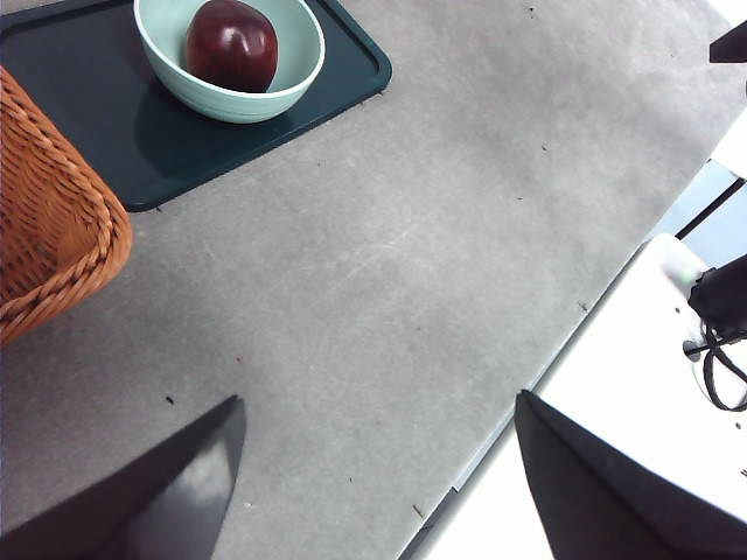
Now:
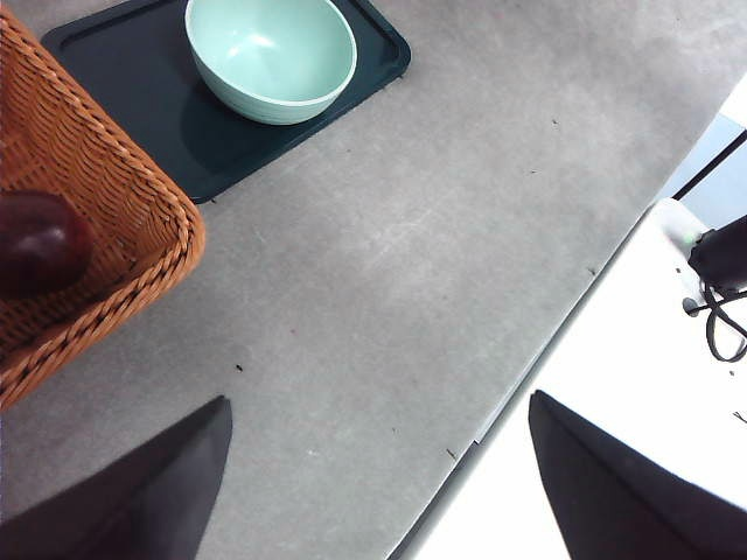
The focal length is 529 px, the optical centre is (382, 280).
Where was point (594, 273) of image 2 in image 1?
[586, 309]
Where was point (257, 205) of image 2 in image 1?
[209, 217]
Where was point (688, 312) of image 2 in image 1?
[687, 353]
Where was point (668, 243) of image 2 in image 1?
[666, 281]
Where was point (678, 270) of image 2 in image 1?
[677, 309]
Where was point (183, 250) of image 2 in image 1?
[102, 255]
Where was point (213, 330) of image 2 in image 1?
[142, 355]
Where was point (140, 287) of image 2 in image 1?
[43, 296]
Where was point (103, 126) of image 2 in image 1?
[25, 113]
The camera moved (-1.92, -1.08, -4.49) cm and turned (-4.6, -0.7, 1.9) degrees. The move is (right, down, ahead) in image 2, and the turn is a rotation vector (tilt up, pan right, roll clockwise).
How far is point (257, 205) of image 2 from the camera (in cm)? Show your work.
Same point in image 1: (209, 217)
Lens distortion: small
Without the rotation = (209, 217) rotated by (4.6, 0.7, -1.9) degrees = (211, 180)
Parallax in x = 211 - 257 = -46 px
Pixels from centre = 211 - 382 = -171 px
Depth = (focal length * move right - pixels from centre * move ahead) / parallax = (529 * (-1.92) - (-171) * (-4.49)) / (-46) = (-1015.68 - 767.79) / (-46) = -1783.47 / (-46) = 38.8 cm
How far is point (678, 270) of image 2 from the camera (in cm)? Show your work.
Same point in image 1: (677, 309)
Lens distortion: small
Without the rotation = (677, 309) rotated by (4.6, 0.7, -1.9) degrees = (686, 257)
Parallax in y = 257 - 270 = -13 px
Pixels from centre = 257 - 280 = -23 px
Depth = (focal length * move down - pixels from centre * move ahead) / parallax = (529 * (-1.08) - (-23) * (-4.49)) / (-13) = (-571.32 - 103.27) / (-13) = -674.59 / (-13) = 51.9 cm
